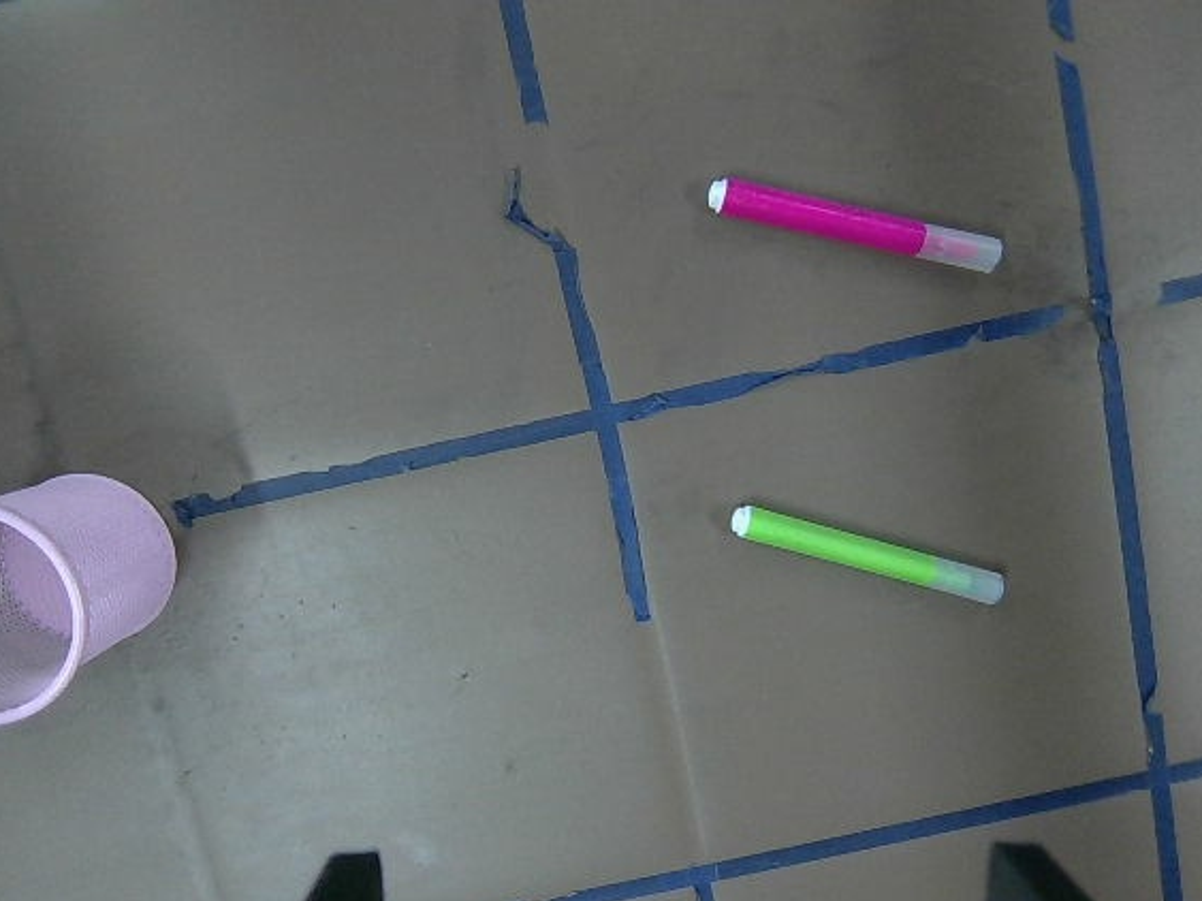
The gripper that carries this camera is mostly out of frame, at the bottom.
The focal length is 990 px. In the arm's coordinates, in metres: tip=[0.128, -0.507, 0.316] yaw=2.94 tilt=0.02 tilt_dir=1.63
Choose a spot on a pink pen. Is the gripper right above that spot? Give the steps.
Pink pen: pixel (737, 197)
Spot straight below the gripper: (630, 561)
Gap right in the image ~ 0.049 m
Gap up in the image ~ 0.166 m
Image right, in the arm's axes = (cos(yaw), sin(yaw)) = (cos(2.94), sin(2.94)) = (-0.980, 0.200)
Image up, in the arm's axes = (-sin(yaw), cos(yaw)) = (-0.200, -0.980)
Move = gap right * image right + gap up * image up = 0.049 * (-0.980, 0.200) + 0.166 * (-0.200, -0.980) = (-0.081, -0.153) m
Goal = tip + move = (0.128, -0.507) + (-0.081, -0.153) = (0.047, -0.660) m
Distance to move = sqrt((-0.081)**2 + (-0.153)**2) = 0.173 m
Lined up (within 0.02 m)? 0.173 >= 0.02, so no
